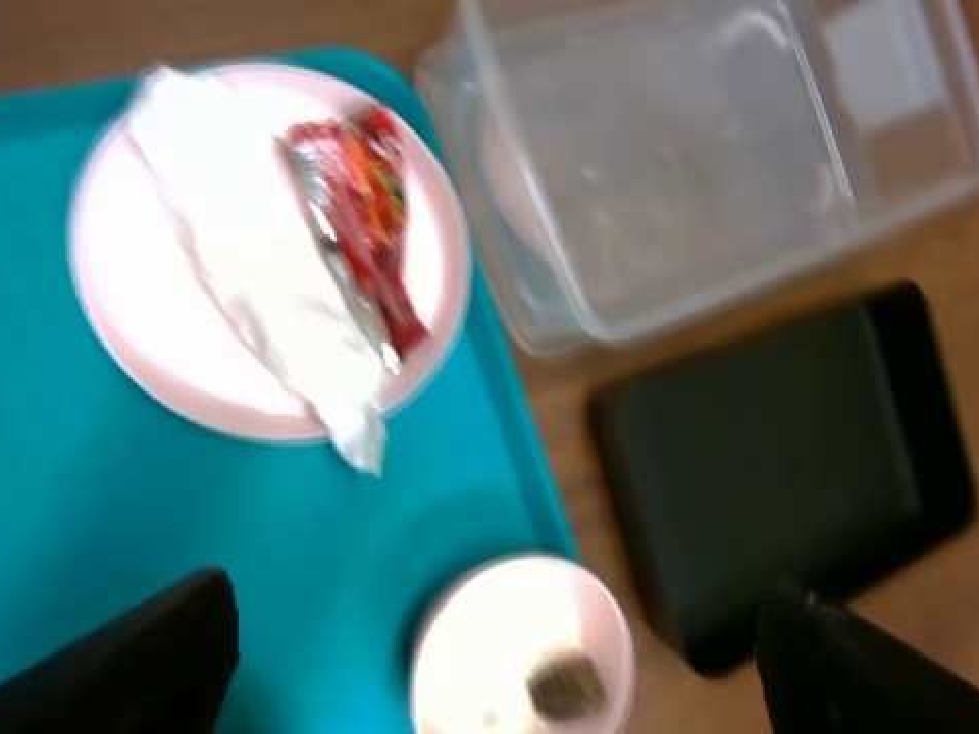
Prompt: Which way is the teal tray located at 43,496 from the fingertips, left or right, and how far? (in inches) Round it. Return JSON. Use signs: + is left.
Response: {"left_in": 8}

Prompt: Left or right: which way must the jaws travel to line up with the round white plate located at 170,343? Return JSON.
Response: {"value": "left"}

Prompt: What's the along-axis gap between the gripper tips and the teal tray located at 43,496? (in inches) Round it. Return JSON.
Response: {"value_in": 7}

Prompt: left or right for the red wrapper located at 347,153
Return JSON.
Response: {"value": "left"}

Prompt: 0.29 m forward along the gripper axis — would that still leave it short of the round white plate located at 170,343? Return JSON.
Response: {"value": false}

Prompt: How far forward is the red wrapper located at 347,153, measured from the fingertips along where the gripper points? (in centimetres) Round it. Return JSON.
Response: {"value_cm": 28}

